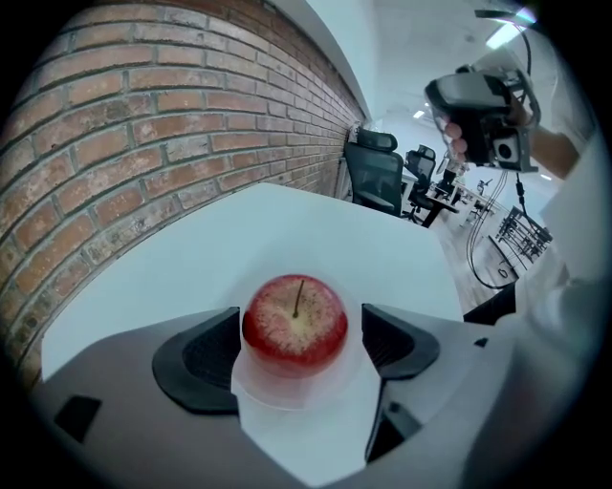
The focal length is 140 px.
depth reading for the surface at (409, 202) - 1825 mm
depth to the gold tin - Not found
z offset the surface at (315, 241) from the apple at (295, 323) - 200 mm
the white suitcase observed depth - No white suitcase in this image
